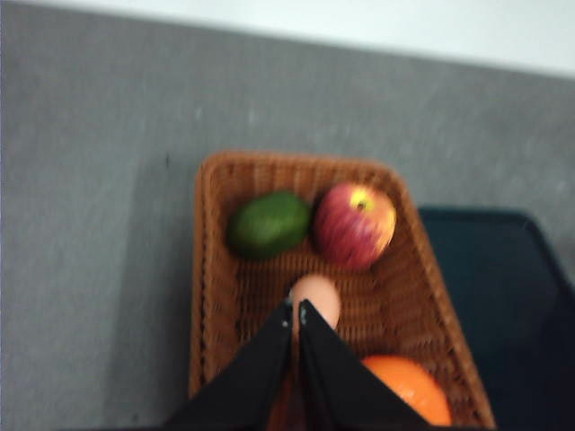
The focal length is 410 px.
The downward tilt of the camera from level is 52°.
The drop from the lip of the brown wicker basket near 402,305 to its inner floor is 5 centimetres.
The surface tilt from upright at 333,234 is 17°.
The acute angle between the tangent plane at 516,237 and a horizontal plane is 0°.
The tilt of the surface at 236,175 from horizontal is 64°.
